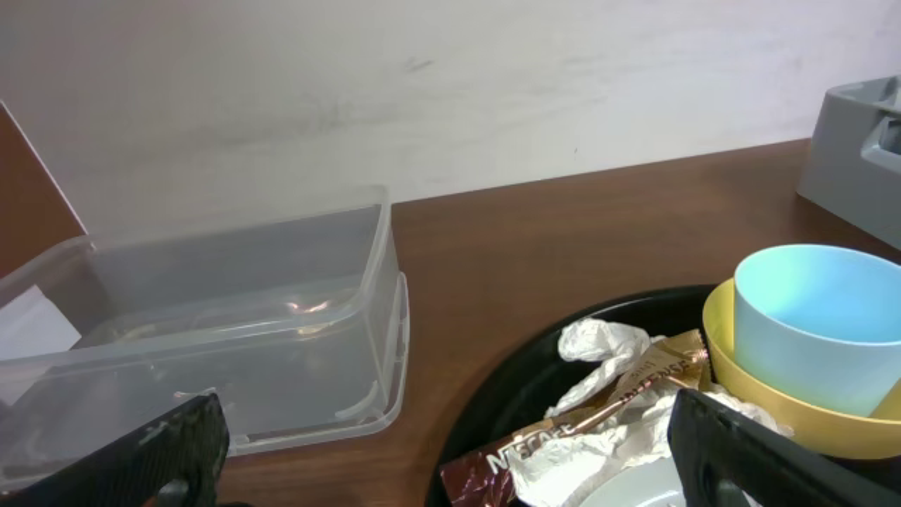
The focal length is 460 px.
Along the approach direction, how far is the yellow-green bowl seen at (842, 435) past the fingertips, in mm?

about 83 millimetres

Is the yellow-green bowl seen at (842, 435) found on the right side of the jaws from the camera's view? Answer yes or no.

yes

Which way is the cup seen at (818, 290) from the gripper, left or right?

right

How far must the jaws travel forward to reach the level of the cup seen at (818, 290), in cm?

about 14.5 centimetres

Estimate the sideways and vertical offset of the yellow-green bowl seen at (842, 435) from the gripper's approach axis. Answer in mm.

184 millimetres to the right; 98 millimetres down

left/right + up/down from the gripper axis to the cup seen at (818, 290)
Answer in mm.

202 millimetres to the right; 55 millimetres down

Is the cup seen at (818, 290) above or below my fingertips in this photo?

above

